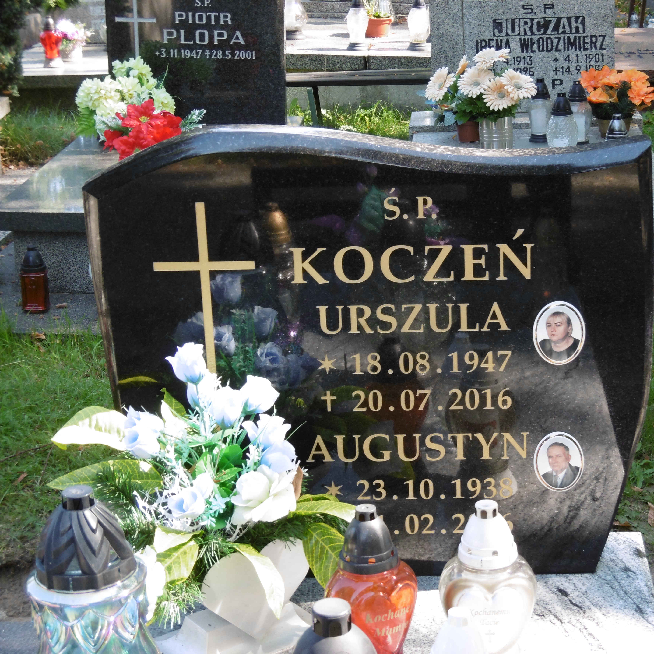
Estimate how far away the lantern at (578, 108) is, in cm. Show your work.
Edges: (574, 81), (587, 142)
True size ~ 22.1 cm
Size in the image = sqrt((587 - 574)**2 + (142 - 81)**2) = 62 px
Focal length ~ 1710 px
Distance from the camera = focal length * true size / size in the image = 1710 * 22.1 / 62 = 609.5 cm
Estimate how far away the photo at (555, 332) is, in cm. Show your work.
Edges: (559, 300), (559, 364)
True size ~ 9.8 cm
Size in the image = 364 - 300 = 64 px
Distance from the camera = focal length * true size / size in the image = 1710 * 9.8 / 64 = 261.8 cm
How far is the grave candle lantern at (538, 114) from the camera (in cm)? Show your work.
Edges: (540, 78), (539, 142)
True size ~ 25.6 cm
Size in the image = sqrt((540 - 539)**2 + (142 - 78)**2) = 64 px
Distance from the camera = focal length * true size / size in the image = 1710 * 25.6 / 64 = 684.0 cm
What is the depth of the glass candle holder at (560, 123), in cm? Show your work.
Edges: (562, 92), (562, 146)
True size ~ 18.8 cm
Size in the image = 146 - 92 = 54 px
Distance from the camera = focal length * true size / size in the image = 1710 * 18.8 / 54 = 595.3 cm
